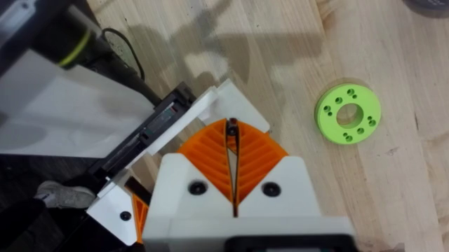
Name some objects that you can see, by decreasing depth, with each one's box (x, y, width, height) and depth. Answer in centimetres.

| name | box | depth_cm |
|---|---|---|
| gray shoe | [34, 181, 61, 28] | 127.5 |
| green plastic ring | [315, 83, 66, 61] | 36.3 |
| dark round object | [120, 211, 12, 10] | 23.4 |
| dark round object | [188, 181, 19, 14] | 9.7 |
| dark round object | [262, 182, 19, 15] | 9.4 |

